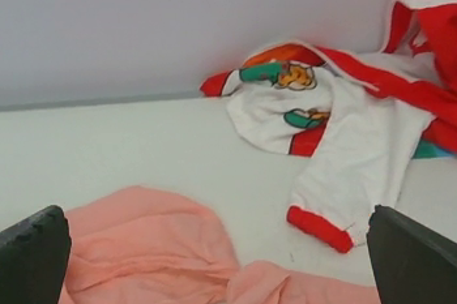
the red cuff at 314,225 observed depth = 56.7 centimeters
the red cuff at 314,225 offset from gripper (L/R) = 10.1 centimeters right
